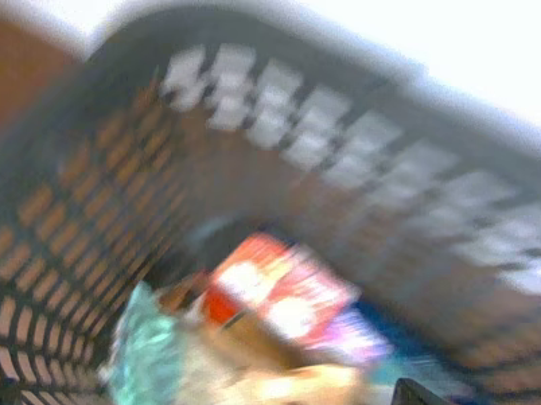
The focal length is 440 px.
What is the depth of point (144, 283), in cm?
42.9
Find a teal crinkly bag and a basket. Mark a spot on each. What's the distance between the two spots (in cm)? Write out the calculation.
Teal crinkly bag: at (140, 374), depth: about 40.2 cm
Basket: at (478, 257), depth: about 30.7 cm
Gap in the image plane: about 27.8 cm
Depth gap = 40.2 - 30.7 = 9.5 cm
Total distance = sqrt(gap in the image plane^2 + depth gap^2) = sqrt(27.8^2 + 9.5^2) = 29.4 cm
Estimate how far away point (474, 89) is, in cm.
33.9
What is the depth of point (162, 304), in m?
0.42
